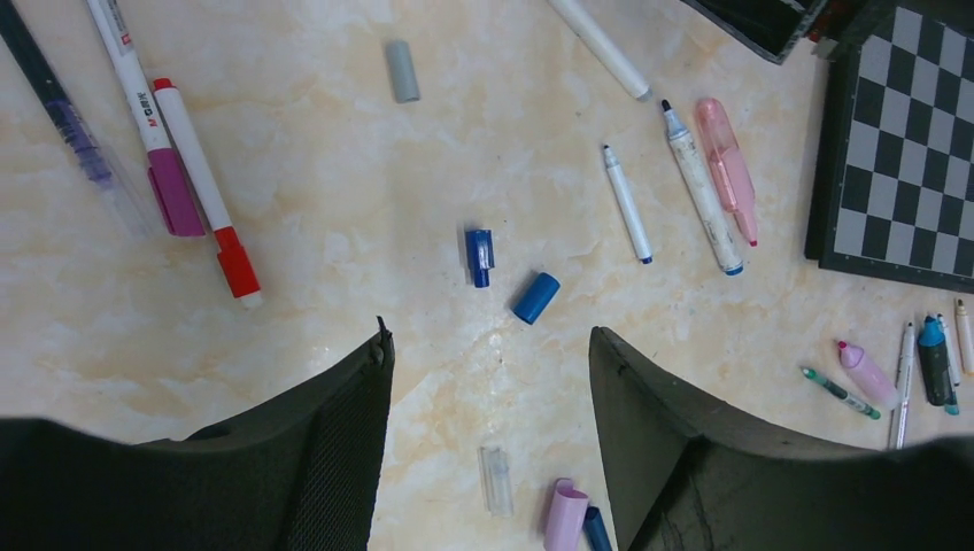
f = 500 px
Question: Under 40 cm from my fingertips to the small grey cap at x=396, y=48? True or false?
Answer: True.

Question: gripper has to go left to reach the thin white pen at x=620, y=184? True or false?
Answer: False.

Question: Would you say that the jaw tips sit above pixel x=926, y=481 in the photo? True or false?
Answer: True.

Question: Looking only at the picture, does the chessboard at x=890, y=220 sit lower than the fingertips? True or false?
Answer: False.

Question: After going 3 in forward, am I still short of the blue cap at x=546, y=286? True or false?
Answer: True.

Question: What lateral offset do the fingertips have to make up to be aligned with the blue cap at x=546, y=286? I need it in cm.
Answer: 3.1 cm right.

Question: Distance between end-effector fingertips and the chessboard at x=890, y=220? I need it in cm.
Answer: 44.4 cm.

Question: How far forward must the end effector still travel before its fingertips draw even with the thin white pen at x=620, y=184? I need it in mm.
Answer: 176 mm.

